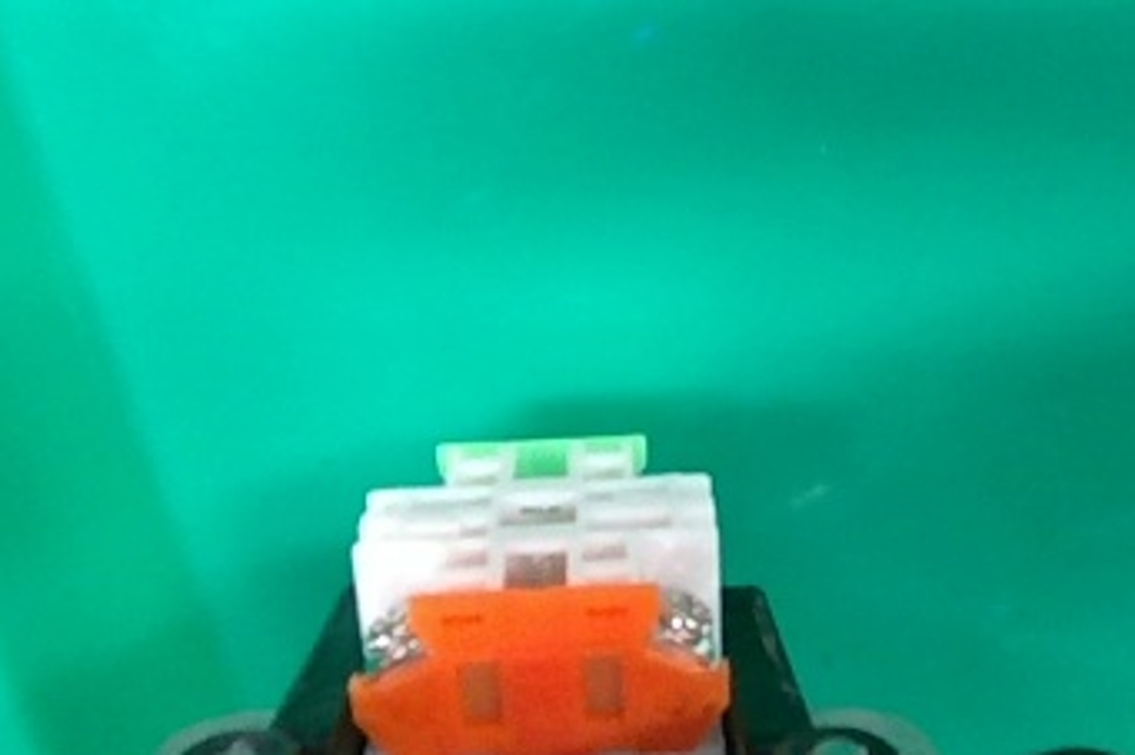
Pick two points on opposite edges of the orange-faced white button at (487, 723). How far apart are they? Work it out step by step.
Real size ≈ 3.4 cm
Edges: (361, 723), (720, 723)
Size in pixels = 720 - 361 = 359 px
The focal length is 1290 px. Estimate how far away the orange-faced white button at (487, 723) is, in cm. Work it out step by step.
Depth = focal length · real size / size in pixels = 1290 · 3.4 / 359 = 12.2 cm
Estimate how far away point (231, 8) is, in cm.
15.8
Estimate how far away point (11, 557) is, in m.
0.157
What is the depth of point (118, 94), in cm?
16.1
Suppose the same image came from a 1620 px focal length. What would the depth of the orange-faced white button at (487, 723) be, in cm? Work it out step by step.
Depth = focal length · real size / size in pixels = 1620 · 3.4 / 359 = 15.3 cm
